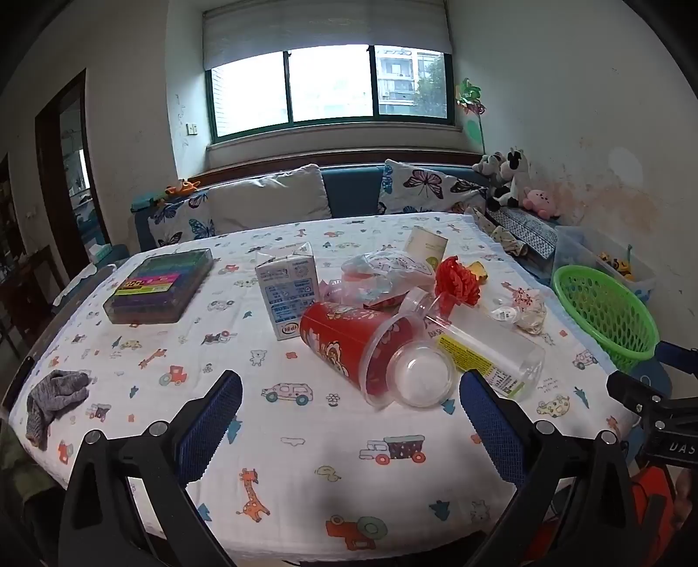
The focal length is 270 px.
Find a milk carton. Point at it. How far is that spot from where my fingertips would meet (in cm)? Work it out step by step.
Where the fingertips would meet: pixel (347, 367), depth ≈ 13.1 cm
Milk carton: pixel (287, 274), depth ≈ 27.6 cm
Ahead = object depth - fingertip depth = 27.6 - 13.1 = 14.5 cm
Right of the fingertips ≈ -6.3 cm
Down from the fingertips ≈ -5.8 cm
Total distance = sqrt(ahead^2 + right^2 + down^2) = sqrt(14.5^2 + (-6.3)^2 + (-5.8)^2) = 16.8 cm
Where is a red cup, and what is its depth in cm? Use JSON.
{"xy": [357, 341], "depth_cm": 22.0}
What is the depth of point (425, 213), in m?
0.71
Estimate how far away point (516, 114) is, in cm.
107.4
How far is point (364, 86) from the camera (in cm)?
167.1
